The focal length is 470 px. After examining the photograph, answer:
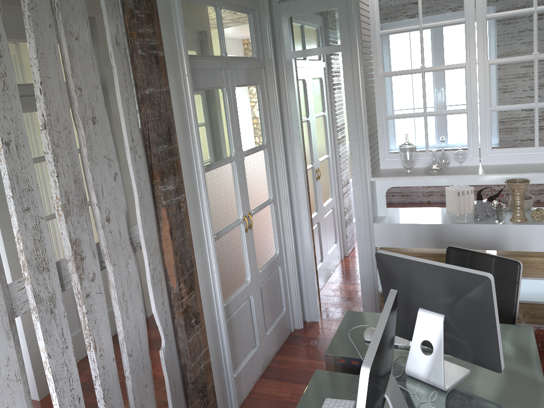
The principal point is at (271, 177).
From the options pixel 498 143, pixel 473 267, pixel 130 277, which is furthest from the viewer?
pixel 498 143

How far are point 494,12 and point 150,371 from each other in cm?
312

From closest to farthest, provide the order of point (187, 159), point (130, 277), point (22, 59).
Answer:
point (130, 277), point (187, 159), point (22, 59)

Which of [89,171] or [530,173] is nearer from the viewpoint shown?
[89,171]

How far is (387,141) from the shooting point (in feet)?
12.1

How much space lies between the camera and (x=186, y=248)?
2.40m

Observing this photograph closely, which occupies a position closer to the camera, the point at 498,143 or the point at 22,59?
the point at 498,143

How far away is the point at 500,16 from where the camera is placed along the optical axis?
3.23m

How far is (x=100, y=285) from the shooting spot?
1903mm

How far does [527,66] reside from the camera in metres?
3.24

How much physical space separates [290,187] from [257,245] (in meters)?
0.64

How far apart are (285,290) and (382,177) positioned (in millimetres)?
1158

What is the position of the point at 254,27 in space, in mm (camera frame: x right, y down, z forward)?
(-125, -1054, 3309)

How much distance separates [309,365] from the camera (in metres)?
3.31

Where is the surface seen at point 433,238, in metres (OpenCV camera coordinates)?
(1.16, 0.44, 3.39)

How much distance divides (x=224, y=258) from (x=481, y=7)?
2436 millimetres

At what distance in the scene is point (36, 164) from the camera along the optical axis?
4.40 metres

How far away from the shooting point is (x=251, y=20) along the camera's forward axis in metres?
3.29

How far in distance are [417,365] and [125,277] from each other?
126 cm

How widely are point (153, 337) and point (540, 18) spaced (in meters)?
3.78

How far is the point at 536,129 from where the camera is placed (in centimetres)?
328

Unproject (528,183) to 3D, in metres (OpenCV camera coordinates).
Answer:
(1.70, 0.04, 3.12)

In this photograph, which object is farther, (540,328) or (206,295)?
(540,328)
